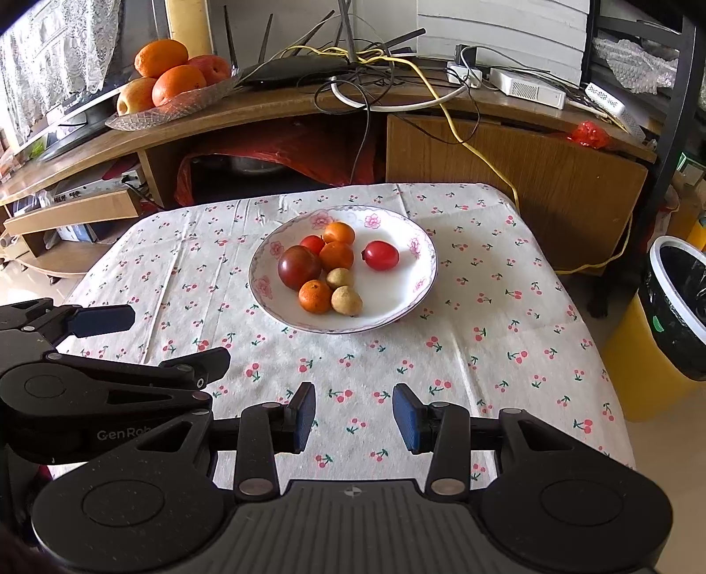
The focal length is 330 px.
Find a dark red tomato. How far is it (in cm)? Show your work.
Pixel: (381, 256)
Edge pixels: (366, 246), (395, 266)
Apparent size = sqrt((395 - 366)^2 + (266 - 246)^2) = 35 px
Real size ≈ 3.5 cm
Depth = focal length * real size / apparent size = 330 * 3.5 / 35 = 33.0 cm
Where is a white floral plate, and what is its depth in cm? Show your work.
Pixel: (391, 293)
Edge pixels: (253, 293), (434, 247)
Apparent size = sqrt((434 - 253)^2 + (293 - 247)^2) = 187 px
Real size ≈ 17.8 cm
Depth = focal length * real size / apparent size = 330 * 17.8 / 187 = 31.4 cm
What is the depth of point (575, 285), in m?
0.633
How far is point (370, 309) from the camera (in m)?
0.301
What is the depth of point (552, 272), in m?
0.319
